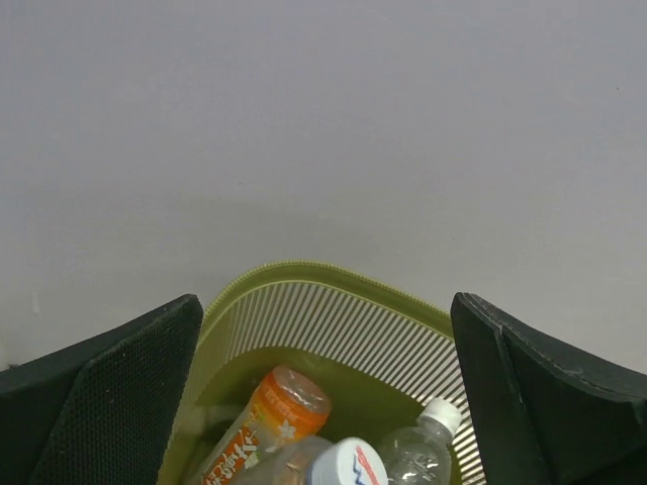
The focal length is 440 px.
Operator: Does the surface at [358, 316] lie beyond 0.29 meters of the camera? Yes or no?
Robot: Yes.
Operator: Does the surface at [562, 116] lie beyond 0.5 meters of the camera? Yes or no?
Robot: No.
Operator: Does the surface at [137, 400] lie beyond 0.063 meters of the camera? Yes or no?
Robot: Yes.
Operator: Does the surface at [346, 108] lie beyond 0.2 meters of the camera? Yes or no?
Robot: Yes.
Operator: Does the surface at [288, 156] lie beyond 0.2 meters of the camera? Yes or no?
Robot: Yes.
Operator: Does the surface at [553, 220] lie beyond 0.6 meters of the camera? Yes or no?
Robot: No.
